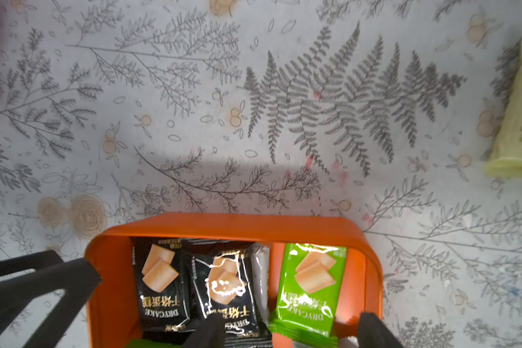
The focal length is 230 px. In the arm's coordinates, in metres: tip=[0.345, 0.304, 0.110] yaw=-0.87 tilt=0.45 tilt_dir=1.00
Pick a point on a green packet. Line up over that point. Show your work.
Green packet: pixel (313, 265)
Where the gripper would land: (306, 264)
Error right in the image ≈ 0.004 m
Error up in the image ≈ 0.000 m
Image right, in the arm's axes = (cos(yaw), sin(yaw)) = (cos(-0.87), sin(-0.87)) = (0.645, -0.764)
Image up, in the arm's axes = (-sin(yaw), cos(yaw)) = (0.764, 0.645)
Move = error right × image right + error up × image up = 0.004 × (0.645, -0.764) + 0.000 × (0.764, 0.645) = (0.003, -0.003) m
Goal = tip + move = (0.345, 0.304) + (0.003, -0.003) = (0.348, 0.301) m
Length of the move = √(0.003² + (-0.003)²) = 0.004 m
Already lined up (within 0.02 m)? 0.004 < 0.02, so yes
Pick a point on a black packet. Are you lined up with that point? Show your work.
Black packet: pixel (165, 307)
Where the gripper would land: (306, 264)
Error right in the image ≈ -0.103 m
Error up in the image ≈ -0.031 m
Image right, in the arm's axes = (cos(yaw), sin(yaw)) = (cos(-0.87), sin(-0.87)) = (0.645, -0.764)
Image up, in the arm's axes = (-sin(yaw), cos(yaw)) = (0.764, 0.645)
Move = error right × image right + error up × image up = -0.103 × (0.645, -0.764) + (-0.031) × (0.764, 0.645) = (-0.090, 0.059) m
Goal = tip + move = (0.345, 0.304) + (-0.090, 0.059) = (0.255, 0.363) m
Length of the move = √((-0.090)² + 0.059²) = 0.108 m
Lined up (within 0.02 m)? 0.108 ≥ 0.02, so no
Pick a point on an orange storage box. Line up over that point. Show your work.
Orange storage box: pixel (113, 311)
Where the gripper would land: (306, 264)
Error right in the image ≈ -0.138 m
Error up in the image ≈ -0.032 m
Image right, in the arm's axes = (cos(yaw), sin(yaw)) = (cos(-0.87), sin(-0.87)) = (0.645, -0.764)
Image up, in the arm's axes = (-sin(yaw), cos(yaw)) = (0.764, 0.645)
Move = error right × image right + error up × image up = -0.138 × (0.645, -0.764) + (-0.032) × (0.764, 0.645) = (-0.113, 0.085) m
Goal = tip + move = (0.345, 0.304) + (-0.113, 0.085) = (0.232, 0.389) m
Length of the move = √((-0.113)² + 0.085²) = 0.141 m
Already lined up (within 0.02 m)? 0.141 ≥ 0.02, so no
